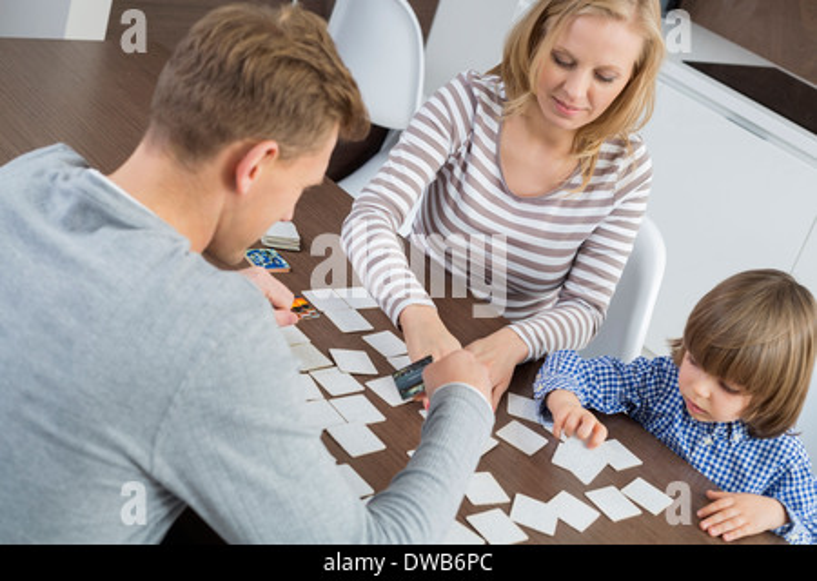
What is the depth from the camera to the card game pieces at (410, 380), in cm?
157.1
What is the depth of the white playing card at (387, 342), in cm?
171.0
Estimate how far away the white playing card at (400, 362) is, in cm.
166.8
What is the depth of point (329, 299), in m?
1.78
